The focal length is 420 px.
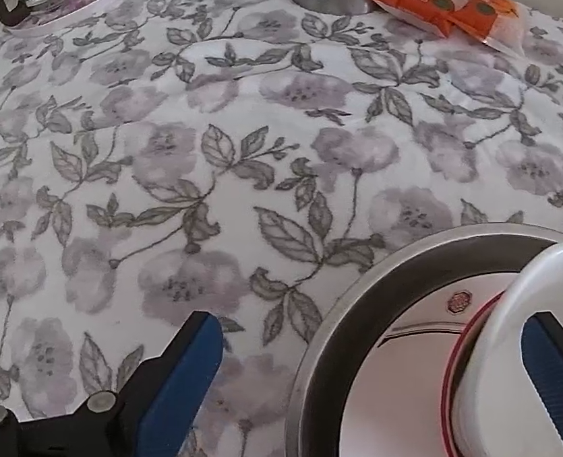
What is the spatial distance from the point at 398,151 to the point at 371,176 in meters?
0.03

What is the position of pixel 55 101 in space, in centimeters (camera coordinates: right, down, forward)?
(-24.9, -12.7, 38.3)

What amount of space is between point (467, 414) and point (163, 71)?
1.269 ft

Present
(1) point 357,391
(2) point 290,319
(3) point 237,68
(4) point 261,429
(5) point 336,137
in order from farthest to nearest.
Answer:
1. (3) point 237,68
2. (5) point 336,137
3. (2) point 290,319
4. (4) point 261,429
5. (1) point 357,391

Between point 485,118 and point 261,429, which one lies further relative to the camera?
point 485,118

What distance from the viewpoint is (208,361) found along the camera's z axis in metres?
0.10

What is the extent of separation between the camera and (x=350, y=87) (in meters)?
0.34

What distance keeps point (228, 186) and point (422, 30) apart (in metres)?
0.27

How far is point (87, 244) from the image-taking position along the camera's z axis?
0.983ft

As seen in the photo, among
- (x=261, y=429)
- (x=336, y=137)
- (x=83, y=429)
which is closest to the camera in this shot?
(x=83, y=429)

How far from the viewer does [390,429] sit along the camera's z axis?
0.598ft

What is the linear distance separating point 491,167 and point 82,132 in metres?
0.36

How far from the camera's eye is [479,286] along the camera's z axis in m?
0.20

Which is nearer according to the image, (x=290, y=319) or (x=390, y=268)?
(x=390, y=268)

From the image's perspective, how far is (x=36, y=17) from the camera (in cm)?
47.1

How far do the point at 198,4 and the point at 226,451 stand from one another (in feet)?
1.51

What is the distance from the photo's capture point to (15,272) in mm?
294

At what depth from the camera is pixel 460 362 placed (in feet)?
0.47

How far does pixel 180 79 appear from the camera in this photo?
0.37 meters

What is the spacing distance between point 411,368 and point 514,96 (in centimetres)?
28.0

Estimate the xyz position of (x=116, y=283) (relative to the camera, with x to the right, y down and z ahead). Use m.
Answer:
(-0.121, 0.040, 0.283)

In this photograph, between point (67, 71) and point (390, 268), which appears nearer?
point (390, 268)

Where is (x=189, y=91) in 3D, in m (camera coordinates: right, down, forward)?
(-0.088, -0.122, 0.359)
